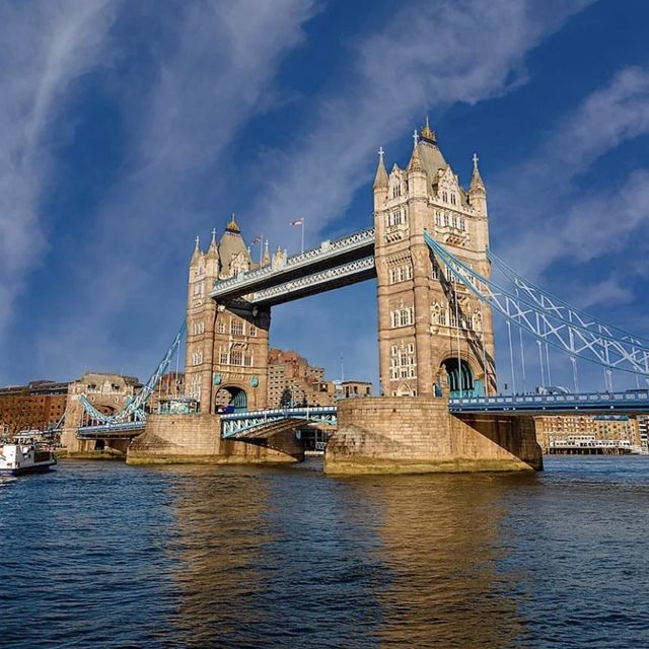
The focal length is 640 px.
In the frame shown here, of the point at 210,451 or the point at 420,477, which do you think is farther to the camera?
the point at 210,451

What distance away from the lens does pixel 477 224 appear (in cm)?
5762

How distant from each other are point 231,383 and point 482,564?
2519 inches

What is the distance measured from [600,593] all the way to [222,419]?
59.8 m

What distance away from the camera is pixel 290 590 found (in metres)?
13.8

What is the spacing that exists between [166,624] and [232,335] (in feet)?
226

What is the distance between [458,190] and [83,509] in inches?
1649

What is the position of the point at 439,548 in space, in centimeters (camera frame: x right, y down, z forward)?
(330, 641, 1836)

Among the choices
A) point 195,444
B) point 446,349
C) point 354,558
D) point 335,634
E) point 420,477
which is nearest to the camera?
point 335,634

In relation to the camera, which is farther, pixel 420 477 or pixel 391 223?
pixel 391 223

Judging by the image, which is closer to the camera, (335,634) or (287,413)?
(335,634)

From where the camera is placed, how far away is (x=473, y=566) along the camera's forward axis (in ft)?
52.8

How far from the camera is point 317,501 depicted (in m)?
31.2

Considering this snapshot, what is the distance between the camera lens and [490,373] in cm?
5428

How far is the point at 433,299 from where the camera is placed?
174 feet

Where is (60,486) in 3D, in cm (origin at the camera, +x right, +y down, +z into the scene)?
(-1780, 1090, 4316)

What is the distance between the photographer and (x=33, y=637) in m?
10.9

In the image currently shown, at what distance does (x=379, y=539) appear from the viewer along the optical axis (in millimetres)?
19828

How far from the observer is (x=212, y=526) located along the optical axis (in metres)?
23.1

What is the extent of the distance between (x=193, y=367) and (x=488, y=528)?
60922mm

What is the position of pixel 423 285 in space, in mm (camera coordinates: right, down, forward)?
(8020, -3167, 51938)

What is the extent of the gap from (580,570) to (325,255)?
162 ft

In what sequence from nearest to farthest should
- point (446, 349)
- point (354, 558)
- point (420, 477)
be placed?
point (354, 558)
point (420, 477)
point (446, 349)
